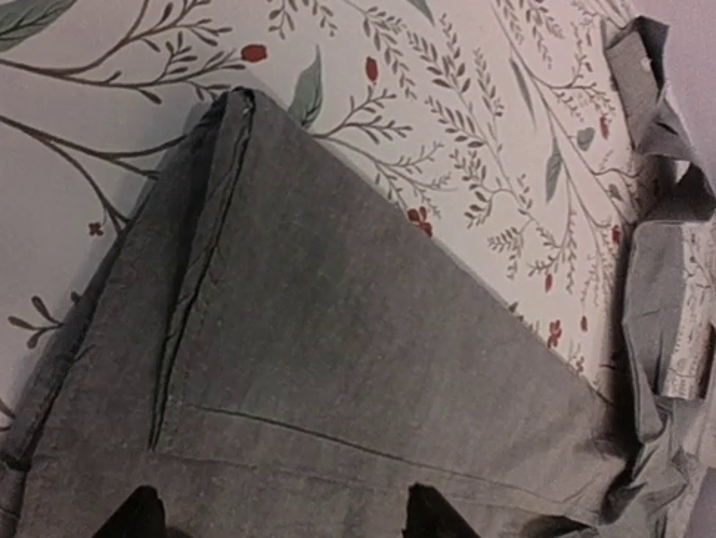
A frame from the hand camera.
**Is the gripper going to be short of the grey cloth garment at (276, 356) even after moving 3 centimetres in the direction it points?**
Yes

